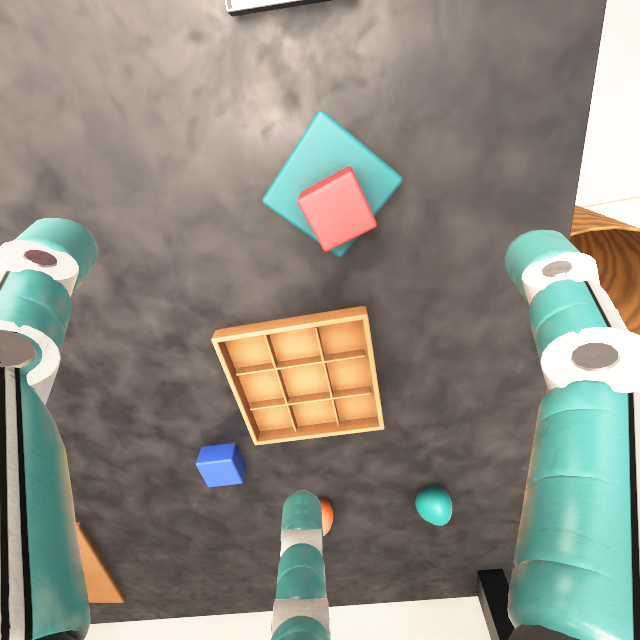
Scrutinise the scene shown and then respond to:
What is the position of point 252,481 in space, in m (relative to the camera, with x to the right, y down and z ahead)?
(-0.098, 0.236, 0.536)

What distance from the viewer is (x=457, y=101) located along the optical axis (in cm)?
29.0

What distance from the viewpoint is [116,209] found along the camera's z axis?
33.8 cm

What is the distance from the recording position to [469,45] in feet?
0.893

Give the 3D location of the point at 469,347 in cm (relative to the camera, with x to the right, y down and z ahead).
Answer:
(16.7, 3.1, 41.0)

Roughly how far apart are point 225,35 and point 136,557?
2.549ft

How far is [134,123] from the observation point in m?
0.302

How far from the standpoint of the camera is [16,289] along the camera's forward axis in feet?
0.253

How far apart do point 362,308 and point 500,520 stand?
1.485 feet

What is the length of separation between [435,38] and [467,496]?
0.561m

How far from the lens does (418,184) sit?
323 mm

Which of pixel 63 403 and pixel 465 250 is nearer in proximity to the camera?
pixel 465 250

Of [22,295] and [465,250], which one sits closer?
[22,295]

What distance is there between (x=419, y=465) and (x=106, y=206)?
487 millimetres

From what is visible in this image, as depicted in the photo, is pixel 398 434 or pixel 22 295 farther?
pixel 398 434

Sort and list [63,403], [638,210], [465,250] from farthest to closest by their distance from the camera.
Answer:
[638,210]
[63,403]
[465,250]

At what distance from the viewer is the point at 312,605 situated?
4.62 inches

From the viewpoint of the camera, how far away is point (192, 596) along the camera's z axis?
721 mm

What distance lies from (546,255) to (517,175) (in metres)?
0.267

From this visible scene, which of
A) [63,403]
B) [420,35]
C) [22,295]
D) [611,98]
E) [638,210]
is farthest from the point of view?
[638,210]

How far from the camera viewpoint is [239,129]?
303mm

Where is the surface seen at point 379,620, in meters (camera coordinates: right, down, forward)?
(0.120, 0.608, 0.743)

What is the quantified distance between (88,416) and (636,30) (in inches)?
54.66
